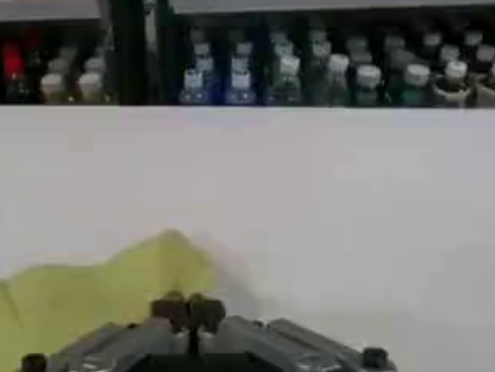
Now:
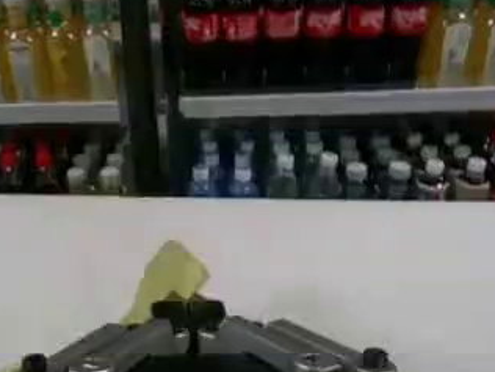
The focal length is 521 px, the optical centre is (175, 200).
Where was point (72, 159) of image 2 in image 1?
[47, 64]
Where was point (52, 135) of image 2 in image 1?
[22, 37]
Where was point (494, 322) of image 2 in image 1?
out of view
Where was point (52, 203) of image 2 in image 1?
[26, 118]
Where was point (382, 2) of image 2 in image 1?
out of view
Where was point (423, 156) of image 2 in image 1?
[443, 58]
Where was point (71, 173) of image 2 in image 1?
[46, 81]
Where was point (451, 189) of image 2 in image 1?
[473, 96]
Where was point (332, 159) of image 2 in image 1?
[342, 62]
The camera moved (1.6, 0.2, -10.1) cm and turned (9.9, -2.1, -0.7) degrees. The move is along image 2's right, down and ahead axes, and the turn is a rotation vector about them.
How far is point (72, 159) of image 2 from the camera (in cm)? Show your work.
Same point in image 1: (47, 64)
Lens distortion: small
Without the rotation = (47, 64) rotated by (-9.9, 2.1, 0.7) degrees = (72, 156)
Parallax in y = 156 − 159 = -3 px, too small to triangulate
Depth by eye ≈ 111.6 cm
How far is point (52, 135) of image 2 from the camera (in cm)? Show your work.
Same point in image 1: (22, 37)
Lens distortion: small
Without the rotation = (22, 37) rotated by (-9.9, 2.1, 0.7) degrees = (49, 131)
Parallax in y = 131 − 135 = -4 px, too small to triangulate
Depth by eye ≈ 116.1 cm
